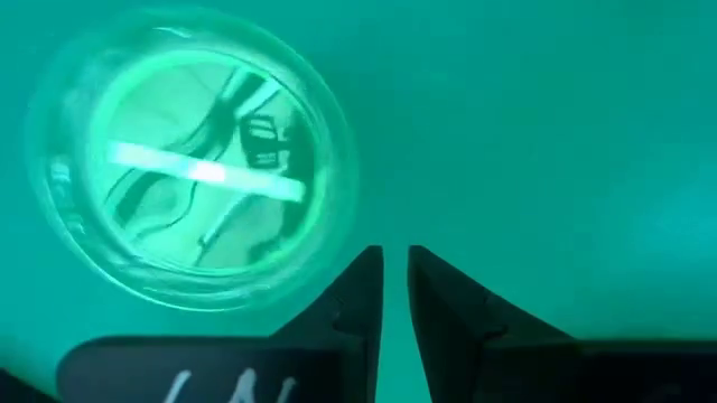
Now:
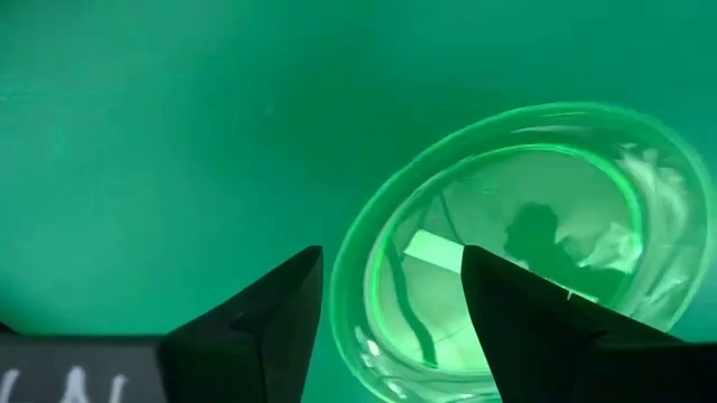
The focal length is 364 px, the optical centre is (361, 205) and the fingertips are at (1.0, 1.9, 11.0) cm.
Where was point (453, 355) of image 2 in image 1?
[177, 245]
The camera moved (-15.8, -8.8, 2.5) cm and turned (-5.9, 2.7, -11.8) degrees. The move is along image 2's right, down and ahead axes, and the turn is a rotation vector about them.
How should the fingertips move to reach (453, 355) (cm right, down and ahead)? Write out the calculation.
Same point in image 1: (177, 245)
Lens distortion: small
Without the rotation = (177, 245) rotated by (5.9, -2.7, 11.8) degrees = (155, 167)
Disparity in x = 155 - 453 = -298 px
Pixels from centre = 155 - 361 = -206 px
Depth = (focal length * move right - pixels from centre * move ahead) / disparity = (364 * (-15.8) - (-206) * 2.5) / (-298) = (-5751.2 - (-515)) / (-298) = -5236.2 / (-298) = 17.6 cm
Right of the camera = (x - centre x) * depth / focal length = (453 - 361) * 17.6 / 364 = 4.4 cm
Down from the camera = (y - centre y) * depth / focal length = (355 - 205) * 17.6 / 364 = 7.3 cm
Offset = (right, down, depth) - fingertips = (4.4, 7.3, 17.6) - (1.0, 1.9, 11.0) = (3.4, 5.4, 6.6) cm
Would closing now pinch that exact spot? no
